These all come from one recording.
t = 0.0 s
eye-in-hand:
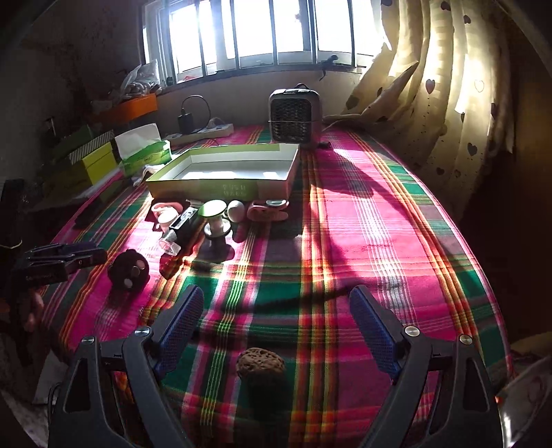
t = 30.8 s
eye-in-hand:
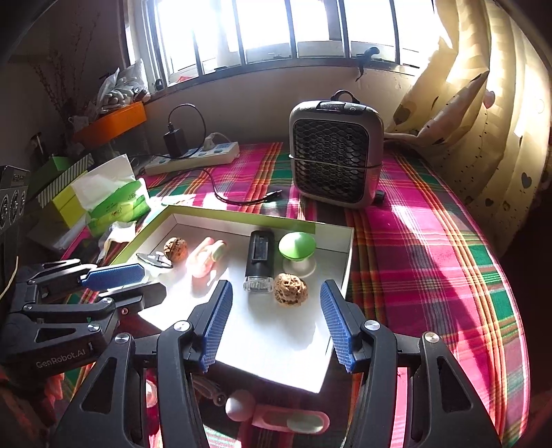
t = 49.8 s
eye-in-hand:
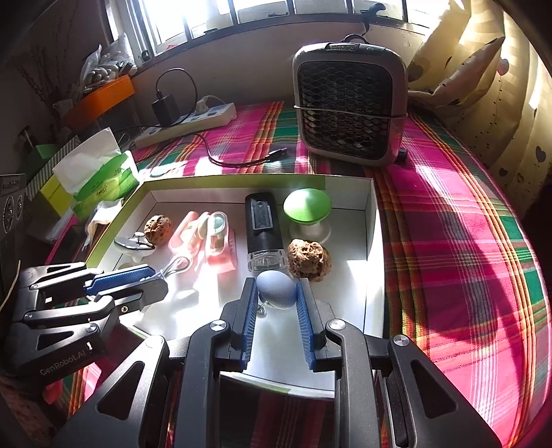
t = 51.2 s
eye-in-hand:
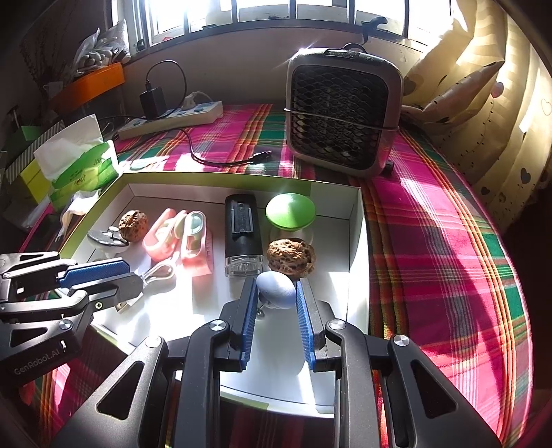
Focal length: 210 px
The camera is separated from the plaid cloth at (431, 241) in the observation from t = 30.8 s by 20.6 cm.
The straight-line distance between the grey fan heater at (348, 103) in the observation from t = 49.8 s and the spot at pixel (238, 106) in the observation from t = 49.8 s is 37.1 cm.
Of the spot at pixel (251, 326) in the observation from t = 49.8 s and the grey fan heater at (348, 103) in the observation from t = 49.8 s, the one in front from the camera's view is the spot at pixel (251, 326) in the observation from t = 49.8 s.
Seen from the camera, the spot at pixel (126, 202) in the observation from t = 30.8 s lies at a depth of 30.2 cm.
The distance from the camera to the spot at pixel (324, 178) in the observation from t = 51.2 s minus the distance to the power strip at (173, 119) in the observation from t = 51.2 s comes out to -12.8 cm.
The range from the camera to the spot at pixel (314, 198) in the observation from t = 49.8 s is 14.7 cm.
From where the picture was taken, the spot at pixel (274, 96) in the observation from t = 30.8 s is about 48.0 cm away.
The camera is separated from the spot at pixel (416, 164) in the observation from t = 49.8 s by 20.8 cm.
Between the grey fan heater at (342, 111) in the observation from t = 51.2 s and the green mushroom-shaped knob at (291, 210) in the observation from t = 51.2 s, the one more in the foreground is the green mushroom-shaped knob.
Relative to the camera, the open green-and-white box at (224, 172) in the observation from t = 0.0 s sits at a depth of 37.0 cm.
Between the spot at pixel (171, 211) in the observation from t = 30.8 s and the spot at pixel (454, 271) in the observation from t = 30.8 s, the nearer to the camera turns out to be the spot at pixel (454, 271) in the observation from t = 30.8 s.
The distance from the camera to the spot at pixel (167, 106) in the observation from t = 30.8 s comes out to 52.9 cm.
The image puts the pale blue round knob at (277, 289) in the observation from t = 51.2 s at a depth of 10.9 cm.
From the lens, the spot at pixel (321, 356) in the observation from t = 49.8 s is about 6.6 cm away.
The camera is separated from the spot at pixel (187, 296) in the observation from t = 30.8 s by 19.5 cm.
